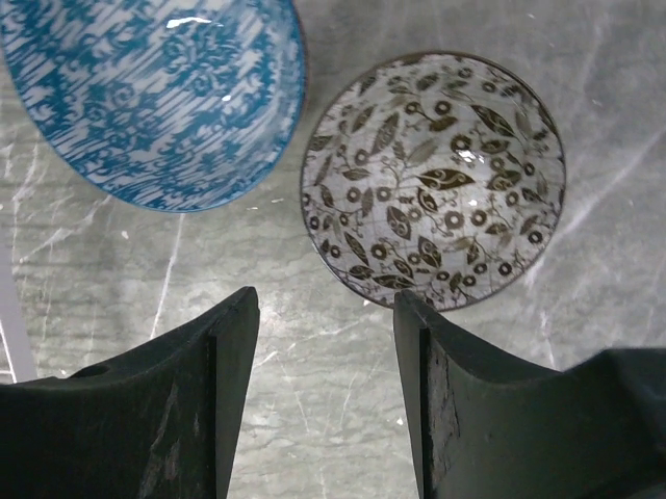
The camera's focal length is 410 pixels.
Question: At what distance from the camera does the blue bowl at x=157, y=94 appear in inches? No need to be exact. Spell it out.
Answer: Eight inches.

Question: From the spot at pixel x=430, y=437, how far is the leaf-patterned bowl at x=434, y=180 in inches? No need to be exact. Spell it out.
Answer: Six inches.

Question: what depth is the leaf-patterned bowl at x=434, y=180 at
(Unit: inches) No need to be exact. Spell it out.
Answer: Nine inches.

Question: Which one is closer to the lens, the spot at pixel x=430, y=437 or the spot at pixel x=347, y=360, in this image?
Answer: The spot at pixel x=430, y=437.

